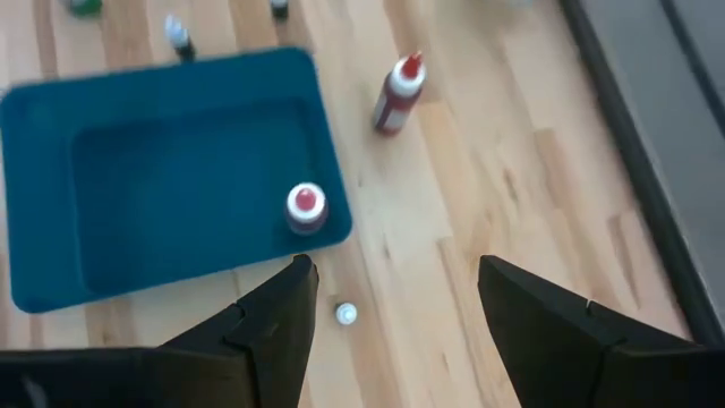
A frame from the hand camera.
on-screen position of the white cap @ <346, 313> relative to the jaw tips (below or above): below
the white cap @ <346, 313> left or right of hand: left
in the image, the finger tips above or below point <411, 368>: above
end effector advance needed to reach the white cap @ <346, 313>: 0.180 meters
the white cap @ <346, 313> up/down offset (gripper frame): down 0.150 meters
